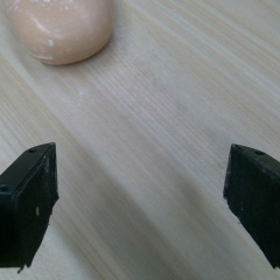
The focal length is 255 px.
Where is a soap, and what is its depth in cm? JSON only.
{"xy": [60, 28], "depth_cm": 12.5}
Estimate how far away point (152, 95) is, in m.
0.14
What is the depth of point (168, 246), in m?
0.12
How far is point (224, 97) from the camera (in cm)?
13.6
